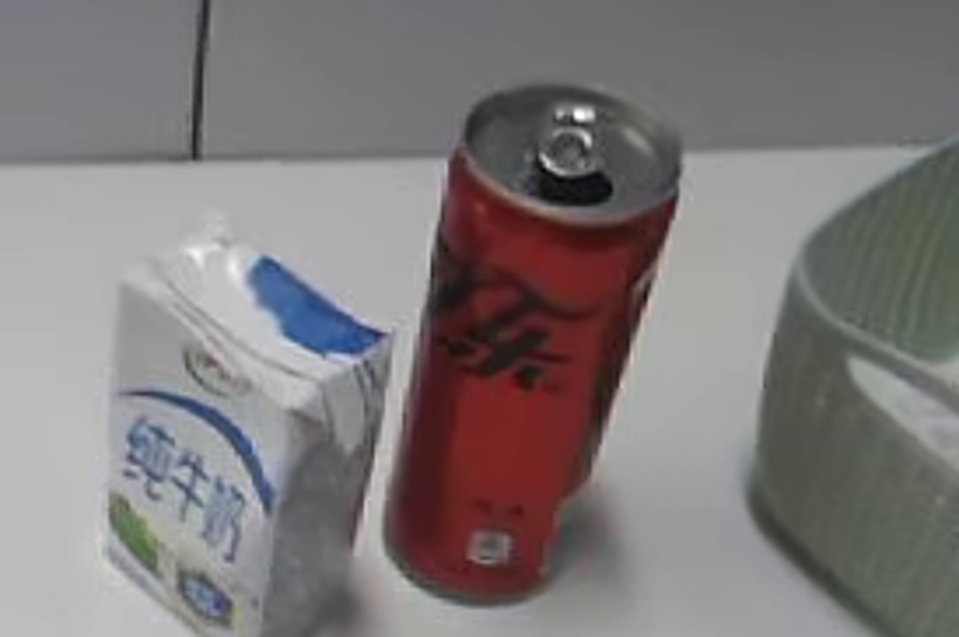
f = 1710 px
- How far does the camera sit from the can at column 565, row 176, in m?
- 0.407 meters
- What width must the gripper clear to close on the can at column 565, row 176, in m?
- 0.051 meters
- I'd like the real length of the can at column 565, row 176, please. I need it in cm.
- 14.5 centimeters
